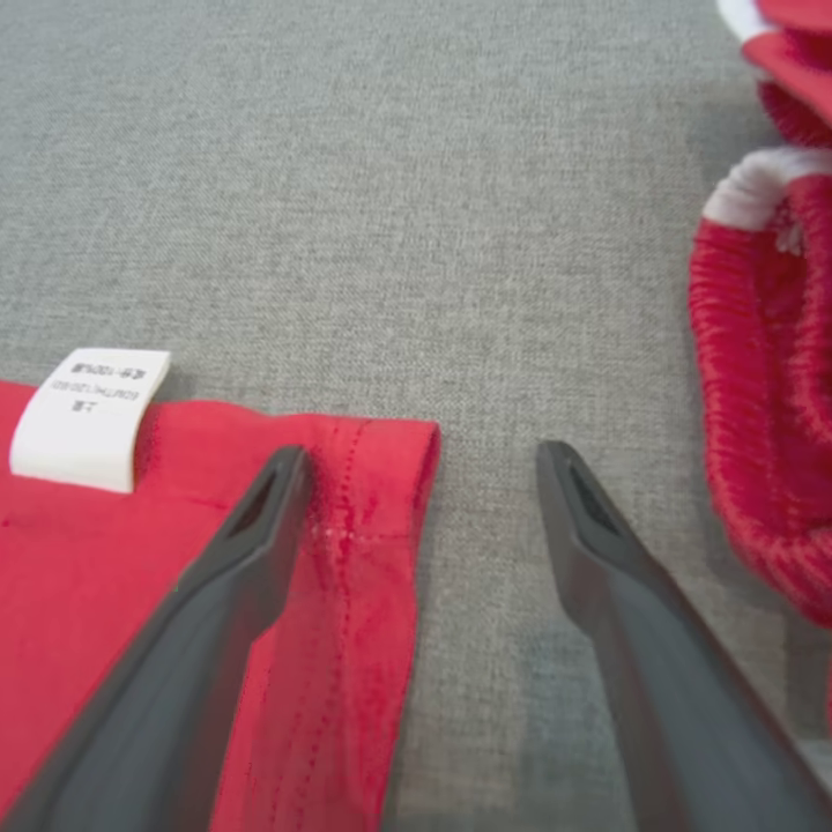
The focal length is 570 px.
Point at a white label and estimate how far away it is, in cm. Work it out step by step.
Position in the image: (87, 417)
Edge pixels: (67, 483), (108, 348)
Apparent span = √((108 - 67)² + (483 - 348)²) = 141 px
Real span ≈ 2.9 cm
Depth = focal length · real span / apparent span = 570 · 2.9 / 141 = 11.7 cm
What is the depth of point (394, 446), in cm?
10.4
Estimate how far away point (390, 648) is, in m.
0.097
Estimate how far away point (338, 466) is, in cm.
10.4
